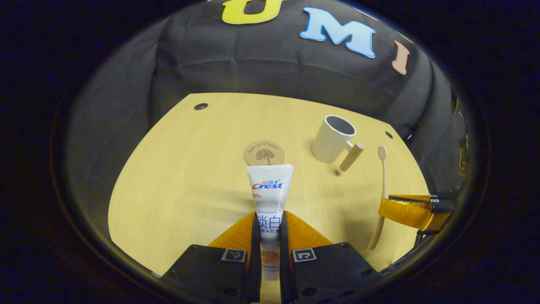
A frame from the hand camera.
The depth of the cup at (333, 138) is 10.7 in.
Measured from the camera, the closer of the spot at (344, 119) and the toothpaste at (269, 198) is the toothpaste at (269, 198).
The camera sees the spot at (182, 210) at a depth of 8.1 in.
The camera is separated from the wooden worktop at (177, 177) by 10.0 in.
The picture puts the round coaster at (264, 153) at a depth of 13.0 in.
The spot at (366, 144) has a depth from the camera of 16.1 in.
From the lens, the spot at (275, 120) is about 17.4 in away.
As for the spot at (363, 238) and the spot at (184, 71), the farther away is the spot at (184, 71).
